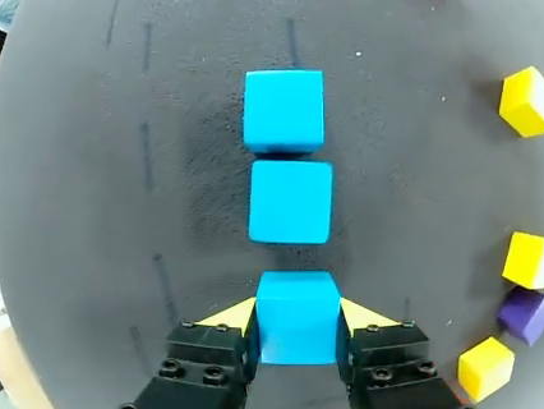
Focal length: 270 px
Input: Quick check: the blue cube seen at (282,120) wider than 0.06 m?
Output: No.
